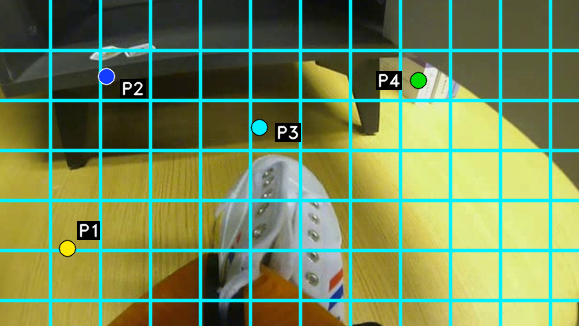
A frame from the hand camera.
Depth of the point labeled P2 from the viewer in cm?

18.2 cm

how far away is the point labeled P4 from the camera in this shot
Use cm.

38.6 cm

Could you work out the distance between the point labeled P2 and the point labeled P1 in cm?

16.4 cm

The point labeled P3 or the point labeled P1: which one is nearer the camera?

the point labeled P1

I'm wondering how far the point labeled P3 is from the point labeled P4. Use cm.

23.5 cm

